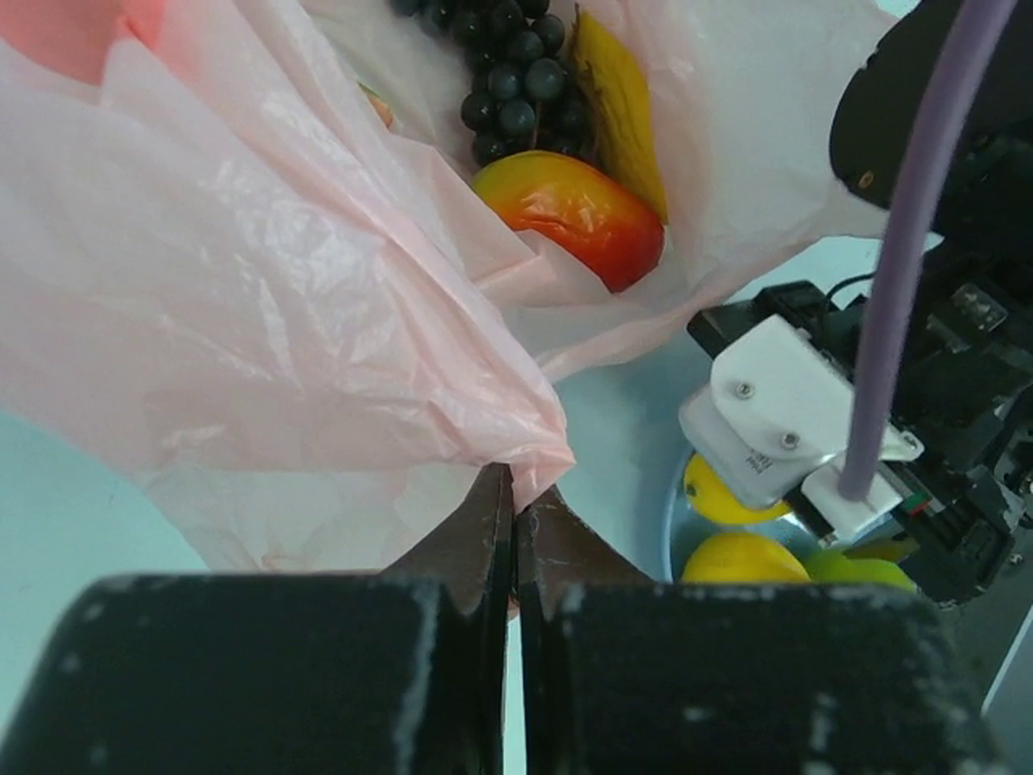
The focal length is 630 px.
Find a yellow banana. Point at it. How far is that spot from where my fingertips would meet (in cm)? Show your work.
Where the fingertips would meet: at (514, 467), depth ≈ 14.9 cm
Yellow banana: at (622, 97), depth ≈ 31.7 cm
Forward = object depth − fingertip depth = 31.7 − 14.9 = 16.8 cm
Right of the fingertips ≈ 5.2 cm
Down from the fingertips ≈ -16.7 cm
Distance = √(forward² + right² + down²) = √(16.8² + 5.2² + (-16.7)²) = 24.3 cm
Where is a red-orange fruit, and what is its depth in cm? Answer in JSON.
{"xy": [573, 210], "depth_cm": 29.4}
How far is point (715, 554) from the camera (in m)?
0.34
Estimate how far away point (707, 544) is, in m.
0.34
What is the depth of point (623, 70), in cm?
31.2
